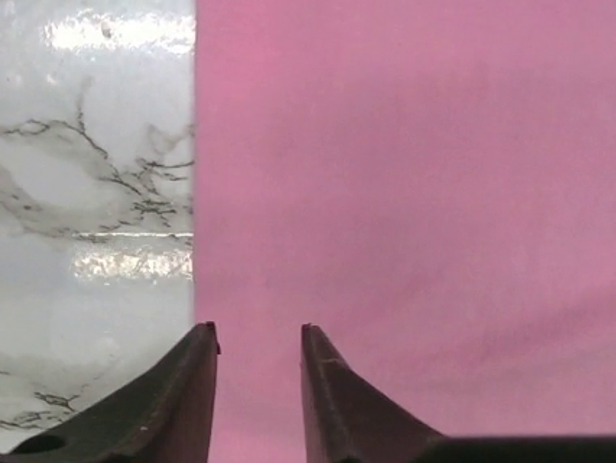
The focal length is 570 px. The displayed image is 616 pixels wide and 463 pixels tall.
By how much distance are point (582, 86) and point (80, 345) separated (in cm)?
20.6

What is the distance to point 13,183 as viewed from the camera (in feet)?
0.66

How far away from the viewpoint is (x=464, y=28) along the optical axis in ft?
0.64

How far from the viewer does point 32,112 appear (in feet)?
0.64

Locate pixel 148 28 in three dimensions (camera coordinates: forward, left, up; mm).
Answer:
(190, 53, 67)

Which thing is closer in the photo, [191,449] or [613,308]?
[191,449]

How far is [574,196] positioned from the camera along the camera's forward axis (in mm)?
209

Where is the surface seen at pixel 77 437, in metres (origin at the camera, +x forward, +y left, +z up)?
(0.075, 0.032, -0.029)

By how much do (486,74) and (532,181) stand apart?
42 millimetres

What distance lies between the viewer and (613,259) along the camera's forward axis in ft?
0.71

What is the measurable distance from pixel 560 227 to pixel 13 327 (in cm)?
21.1

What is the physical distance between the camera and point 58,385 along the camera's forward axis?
0.22m

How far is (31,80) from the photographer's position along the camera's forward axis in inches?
7.56

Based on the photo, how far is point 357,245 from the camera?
8.29 inches

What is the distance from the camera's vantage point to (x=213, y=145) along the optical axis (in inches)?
7.87

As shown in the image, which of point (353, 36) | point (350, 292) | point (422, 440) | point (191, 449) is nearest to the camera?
point (422, 440)

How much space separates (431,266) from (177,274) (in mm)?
95

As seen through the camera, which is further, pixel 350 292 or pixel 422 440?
pixel 350 292

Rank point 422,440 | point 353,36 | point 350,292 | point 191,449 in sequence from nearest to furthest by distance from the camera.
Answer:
point 422,440
point 191,449
point 353,36
point 350,292

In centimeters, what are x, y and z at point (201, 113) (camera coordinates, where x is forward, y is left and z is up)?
(19.7, 3.7, 4.1)

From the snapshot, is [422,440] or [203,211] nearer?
[422,440]

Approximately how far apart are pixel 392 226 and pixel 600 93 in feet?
0.27

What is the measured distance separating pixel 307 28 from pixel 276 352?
0.12 m
